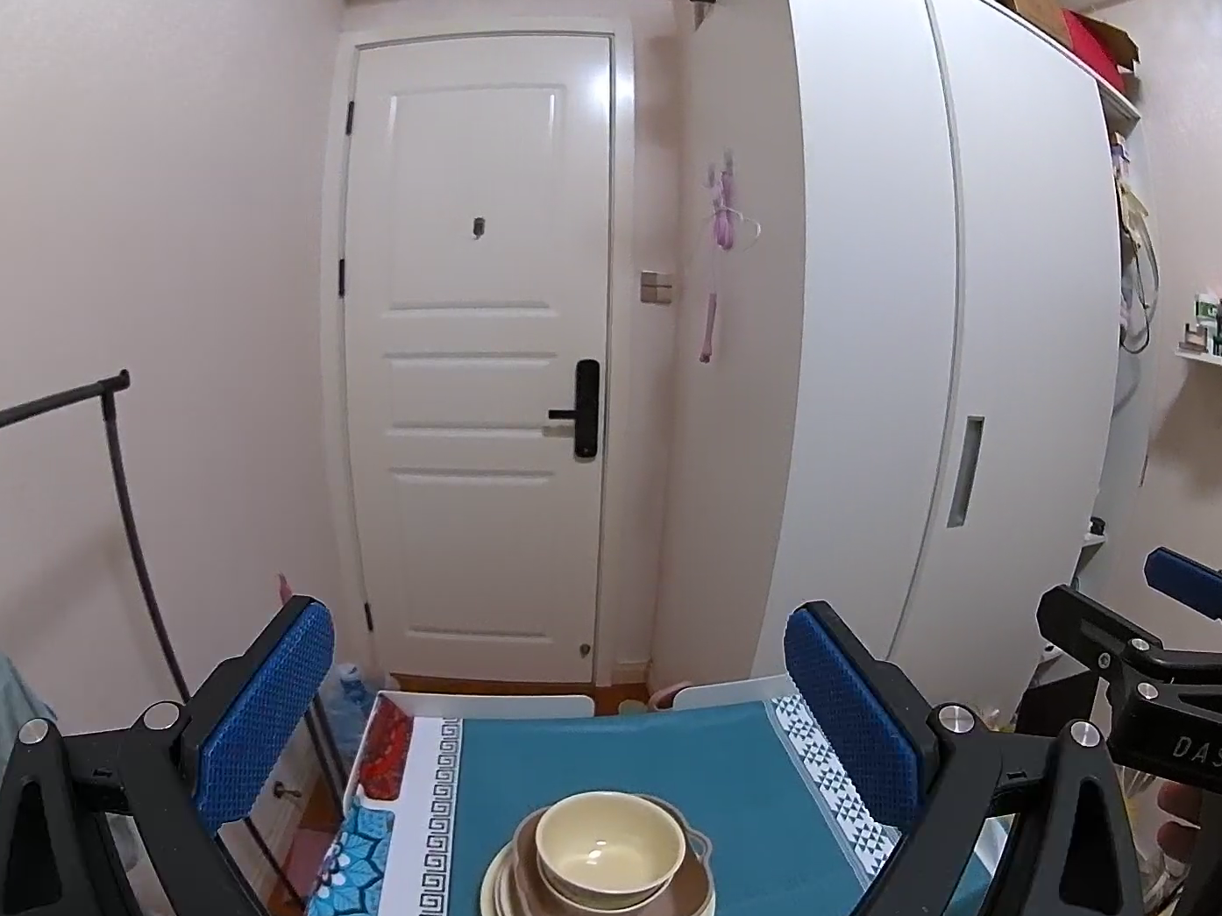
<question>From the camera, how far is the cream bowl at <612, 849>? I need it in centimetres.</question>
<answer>About 37.0 centimetres.</answer>
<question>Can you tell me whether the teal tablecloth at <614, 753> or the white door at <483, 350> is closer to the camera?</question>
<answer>The teal tablecloth.</answer>
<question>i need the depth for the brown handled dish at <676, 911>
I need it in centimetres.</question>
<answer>About 31.0 centimetres.</answer>
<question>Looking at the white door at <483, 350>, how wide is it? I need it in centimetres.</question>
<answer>About 69.4 centimetres.</answer>
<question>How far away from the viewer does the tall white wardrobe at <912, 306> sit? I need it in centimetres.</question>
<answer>About 65.9 centimetres.</answer>
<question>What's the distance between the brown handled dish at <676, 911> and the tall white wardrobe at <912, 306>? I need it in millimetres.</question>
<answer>About 818 millimetres.</answer>
